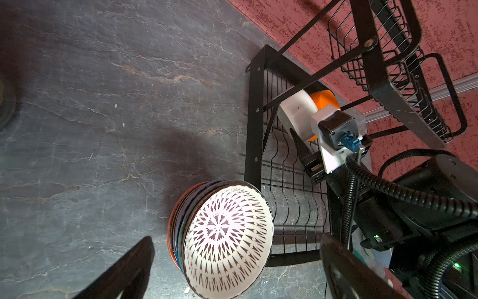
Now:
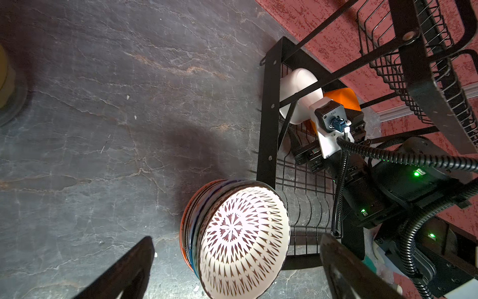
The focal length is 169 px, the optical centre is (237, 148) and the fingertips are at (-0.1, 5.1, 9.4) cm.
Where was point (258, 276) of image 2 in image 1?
[244, 272]
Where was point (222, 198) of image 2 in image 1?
[205, 197]
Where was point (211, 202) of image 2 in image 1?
[196, 201]
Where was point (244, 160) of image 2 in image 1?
[232, 163]
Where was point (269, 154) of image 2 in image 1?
[255, 156]
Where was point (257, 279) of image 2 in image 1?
[243, 275]
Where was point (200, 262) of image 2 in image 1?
[184, 259]
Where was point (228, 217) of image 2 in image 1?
[214, 217]
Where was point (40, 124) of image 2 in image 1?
[29, 134]
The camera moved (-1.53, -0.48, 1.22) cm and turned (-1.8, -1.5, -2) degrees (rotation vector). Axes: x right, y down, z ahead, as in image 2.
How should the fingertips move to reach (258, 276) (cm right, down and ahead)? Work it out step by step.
Match in image 1: (244, 272)
Lens distortion: small
With the camera's turn undone = (244, 272) rotated by (1.8, 1.5, 2) degrees = (244, 264)
Parallax in x = 244 - 258 = -14 px
Pixels from centre = 244 - 237 = 7 px
Depth = (focal length * move right - pixels from centre * move ahead) / parallax = (169 * (-1.53) - 7 * 1.22) / (-14) = (-258.57 - 8.54) / (-14) = -267.11 / (-14) = 19.1 cm
Right of the camera ≈ 2.4 cm
Down from the camera ≈ 13.6 cm
From the fingertips = (right, down, depth) - fingertips = (2.4, 13.6, 19.1) - (-0.1, 5.1, 9.4) = (2.5, 8.5, 9.7) cm
Between the fingers? no
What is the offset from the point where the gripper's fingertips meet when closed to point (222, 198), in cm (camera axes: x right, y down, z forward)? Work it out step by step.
Match in image 1: (205, 197)
Lens distortion: small
With the camera's turn undone = (205, 197) rotated by (1.8, 1.5, 2) degrees = (208, 190)
Parallax in x = 208 - 222 = -14 px
Pixels from centre = 208 - 237 = -29 px
Depth = (focal length * move right - pixels from centre * move ahead) / parallax = (169 * (-1.53) - (-29) * 1.22) / (-14) = (-258.57 - (-35.38)) / (-14) = -223.19 / (-14) = 15.9 cm
Right of the camera ≈ -1.4 cm
Down from the camera ≈ 4.5 cm
From the fingertips = (right, down, depth) - fingertips = (-1.4, 4.5, 15.9) - (-0.1, 5.1, 9.4) = (-1.3, -0.6, 6.5) cm
Between the fingers? no
